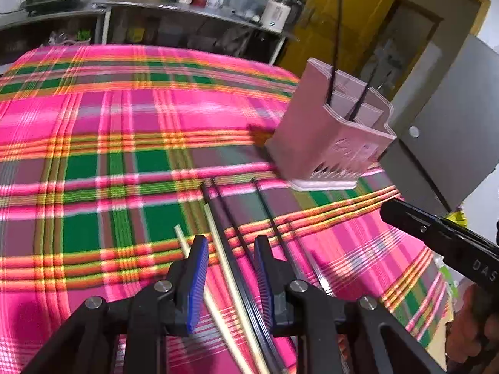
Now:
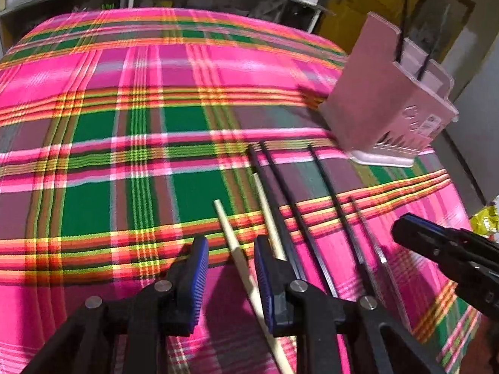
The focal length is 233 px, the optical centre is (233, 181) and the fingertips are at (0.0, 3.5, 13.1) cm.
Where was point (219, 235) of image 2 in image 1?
[178, 252]
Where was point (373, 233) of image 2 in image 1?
[307, 247]
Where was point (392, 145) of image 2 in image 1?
[329, 172]
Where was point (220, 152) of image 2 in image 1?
[179, 188]
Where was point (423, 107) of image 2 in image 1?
[354, 139]
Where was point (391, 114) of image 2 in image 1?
[323, 149]
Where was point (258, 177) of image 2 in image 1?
[209, 207]
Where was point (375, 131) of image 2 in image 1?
[311, 162]
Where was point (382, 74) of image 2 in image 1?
[315, 115]
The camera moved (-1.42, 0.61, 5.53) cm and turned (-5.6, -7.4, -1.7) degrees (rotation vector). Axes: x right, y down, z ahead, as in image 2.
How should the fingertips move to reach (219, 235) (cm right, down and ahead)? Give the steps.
In image 1: (178, 252)
Lens distortion: too large to triangulate
Depth ≈ 14.4 cm
Right of the camera = (x - centre x) · depth / focal length = (219 - 233) · 14.4 / 233 = -0.9 cm
Down from the camera = (y - centre y) · depth / focal length = (235 - 181) · 14.4 / 233 = 3.3 cm
Offset = (right, down, depth) - fingertips = (-0.9, 3.3, 14.4) - (0.0, 3.5, 13.1) = (-0.9, -0.2, 1.3) cm
Between the fingers? maybe
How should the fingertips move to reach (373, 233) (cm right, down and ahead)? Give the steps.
In image 1: (307, 247)
Lens distortion: too large to triangulate
Depth ≈ 17.5 cm
Right of the camera ≈ 12.4 cm
Down from the camera ≈ 4.5 cm
Offset = (right, down, depth) - fingertips = (12.4, 4.5, 17.5) - (0.0, 3.5, 13.1) = (12.4, 1.0, 4.4) cm
Between the fingers? no
